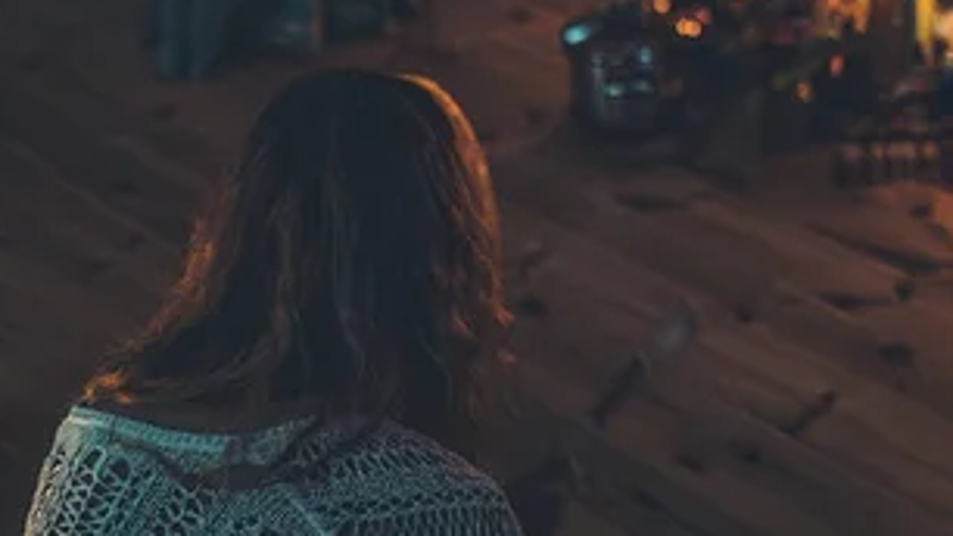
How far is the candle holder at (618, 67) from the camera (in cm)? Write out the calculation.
Edges: (619, 0), (618, 138)
Actual span ≈ 31.2 cm
Apparent span = √((619 - 618)² + (138 - 0)²) = 138 px
Focal length ≈ 2180 px
Distance = focal length × actual span / apparent span = 2180 × 31.2 / 138 = 492.9 cm
